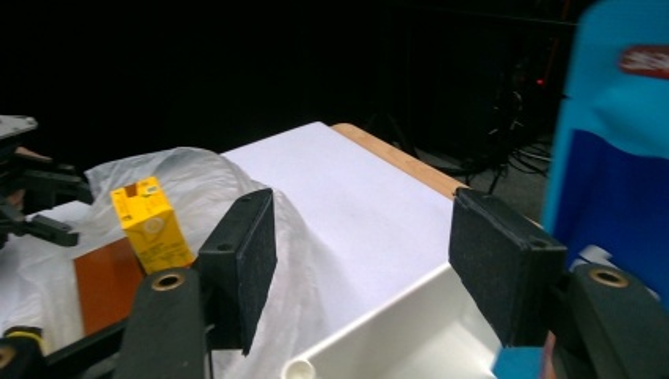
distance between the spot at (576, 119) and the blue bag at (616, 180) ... 33 mm
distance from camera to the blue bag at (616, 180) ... 144 mm
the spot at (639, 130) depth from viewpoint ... 135 mm
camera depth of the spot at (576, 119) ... 157 mm
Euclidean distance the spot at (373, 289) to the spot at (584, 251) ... 210 mm
